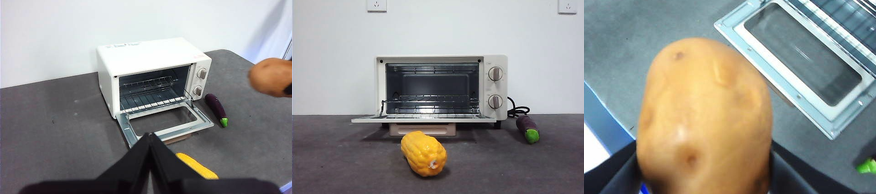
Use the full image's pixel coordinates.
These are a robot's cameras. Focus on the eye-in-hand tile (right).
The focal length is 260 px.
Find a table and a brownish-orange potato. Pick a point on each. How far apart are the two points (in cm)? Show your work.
Table: at (634, 24), depth ~ 54.6 cm
Brownish-orange potato: at (703, 122), depth ~ 8.7 cm
Gap across the image ~ 21.5 cm
Depth gap = 54.6 - 8.7 = 45.9 cm
Distance = sqrt(gap across the image**2 + depth gap**2) = sqrt(21.5**2 + 45.9**2) = 50.7 cm
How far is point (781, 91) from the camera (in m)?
0.449
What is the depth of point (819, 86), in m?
0.498
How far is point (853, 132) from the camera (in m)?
0.470
